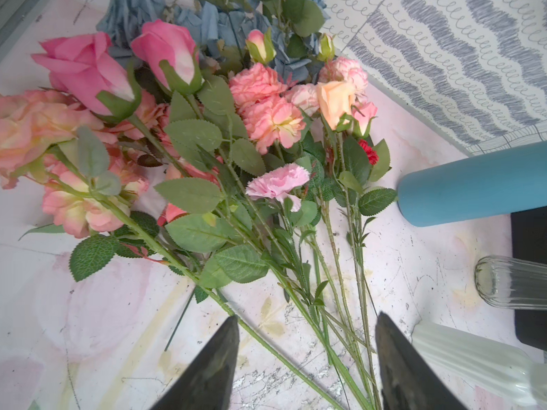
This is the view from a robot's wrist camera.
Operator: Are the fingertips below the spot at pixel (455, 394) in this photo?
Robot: No.
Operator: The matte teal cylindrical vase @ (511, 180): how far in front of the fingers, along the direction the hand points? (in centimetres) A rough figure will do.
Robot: 21 centimeters more.
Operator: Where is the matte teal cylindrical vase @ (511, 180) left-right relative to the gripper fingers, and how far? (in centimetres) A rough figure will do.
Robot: About 26 centimeters right.
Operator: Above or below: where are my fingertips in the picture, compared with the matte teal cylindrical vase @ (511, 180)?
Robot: In the picture, the fingertips are below the matte teal cylindrical vase @ (511, 180).
